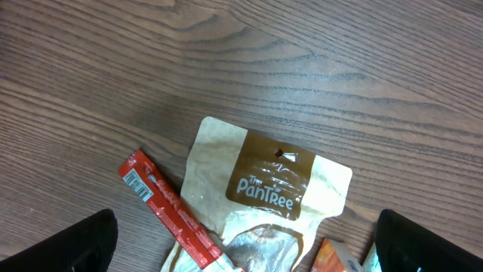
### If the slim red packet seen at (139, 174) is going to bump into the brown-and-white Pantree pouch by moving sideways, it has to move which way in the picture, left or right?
right

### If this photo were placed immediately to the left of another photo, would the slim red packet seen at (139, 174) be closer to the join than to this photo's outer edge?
no

